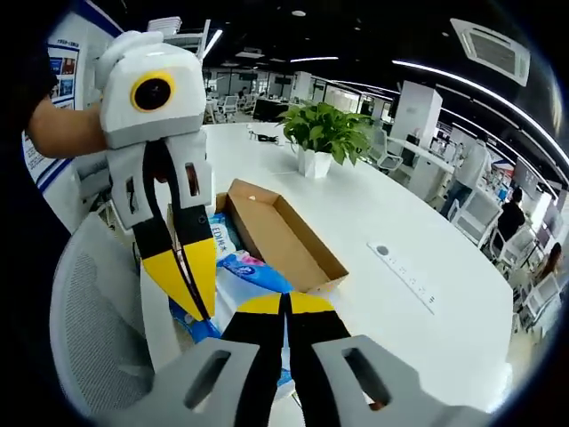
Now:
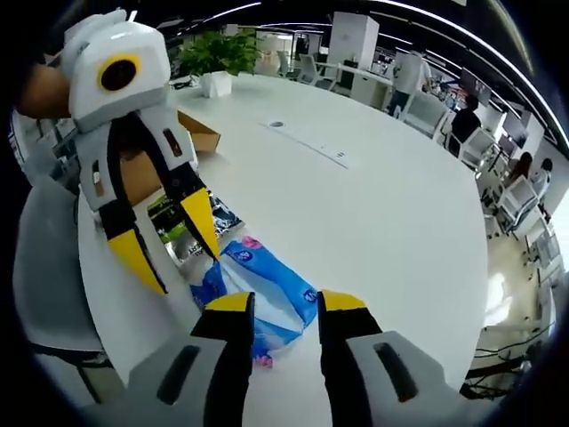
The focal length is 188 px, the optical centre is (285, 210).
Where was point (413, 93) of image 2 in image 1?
[475, 189]
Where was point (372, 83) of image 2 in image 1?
[435, 169]
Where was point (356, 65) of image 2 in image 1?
[417, 142]
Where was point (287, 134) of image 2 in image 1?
[394, 270]
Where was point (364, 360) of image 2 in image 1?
on the gripper
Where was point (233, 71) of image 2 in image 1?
[338, 157]
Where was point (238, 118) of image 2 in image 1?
[346, 229]
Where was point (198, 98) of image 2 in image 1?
[291, 171]
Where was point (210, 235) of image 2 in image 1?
moved
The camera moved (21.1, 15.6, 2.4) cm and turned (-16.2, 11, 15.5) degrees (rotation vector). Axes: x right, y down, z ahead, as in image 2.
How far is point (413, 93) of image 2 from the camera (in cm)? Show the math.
Same point in image 1: (475, 189)
Lens distortion: too large to triangulate
Depth ≈ 125.6 cm
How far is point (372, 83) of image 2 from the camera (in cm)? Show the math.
Same point in image 1: (435, 169)
Lens distortion: too large to triangulate
Depth ≈ 219.9 cm
